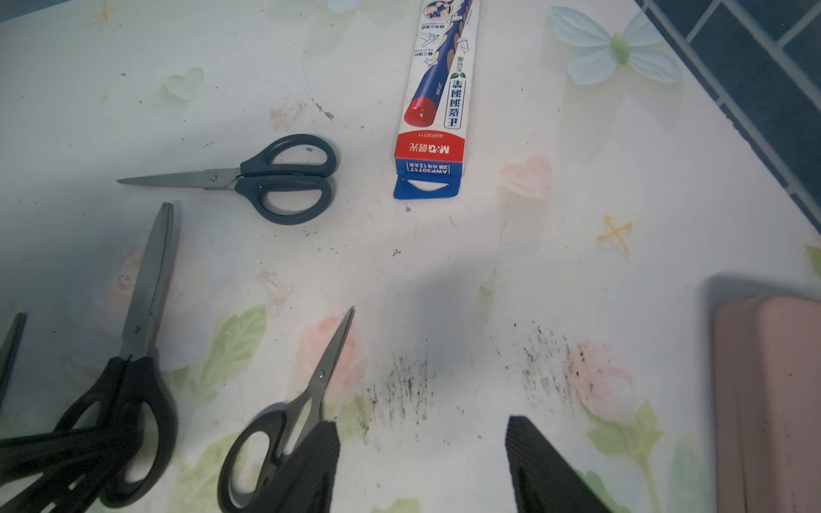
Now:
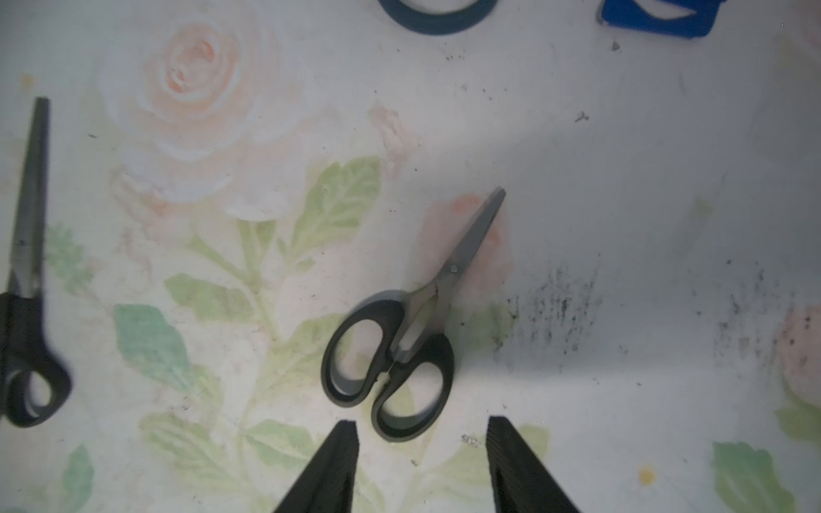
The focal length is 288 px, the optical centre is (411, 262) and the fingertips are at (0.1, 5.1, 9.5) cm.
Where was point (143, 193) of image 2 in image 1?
[87, 367]
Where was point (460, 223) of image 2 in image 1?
[325, 339]
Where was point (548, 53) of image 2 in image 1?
[368, 220]
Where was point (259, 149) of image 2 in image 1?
[179, 316]
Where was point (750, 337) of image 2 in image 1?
[547, 377]
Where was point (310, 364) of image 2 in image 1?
[212, 486]
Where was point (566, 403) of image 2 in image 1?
[427, 469]
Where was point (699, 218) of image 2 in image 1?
[486, 300]
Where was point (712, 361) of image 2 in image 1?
[527, 403]
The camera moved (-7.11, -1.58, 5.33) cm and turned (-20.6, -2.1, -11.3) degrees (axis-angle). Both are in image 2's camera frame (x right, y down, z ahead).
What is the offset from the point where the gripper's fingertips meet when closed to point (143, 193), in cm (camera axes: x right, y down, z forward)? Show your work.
In image 1: (87, 367)
Lens distortion: small, but non-square pixels can throw off triangulation
Depth by eye ≈ 14.3 cm
Right of the camera ≈ -13.3 cm
Down from the camera ≈ -3.2 cm
From the fingertips = (right, down, depth) - fingertips = (-13.3, -3.2, 14.3) - (0.1, 5.1, 9.5) = (-13.4, -8.3, 4.8) cm
Between the fingers? no
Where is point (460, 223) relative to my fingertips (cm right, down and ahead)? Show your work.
In image 1: (325, 339)
Lens distortion: small
With the camera's turn undone = (325, 339) rotated by (20.6, 2.1, 11.3) degrees = (335, 217)
Parallax in x = 335 - 460 = -125 px
Pixels from centre = 335 - 411 = -76 px
Depth = (focal length × move right - pixels from centre × move ahead) / parallax = (288 × (-7.11) - (-76) × 5.33) / (-125) = (-2047.68 - (-405.08)) / (-125) = -1642.6 / (-125) = 13.1 cm
Right of the camera ≈ 2.2 cm
Down from the camera ≈ -1.6 cm
From the fingertips = (right, down, depth) - fingertips = (2.2, -1.6, 13.1) - (0.1, 5.1, 9.5) = (2.1, -6.7, 3.6) cm
Between the fingers? no
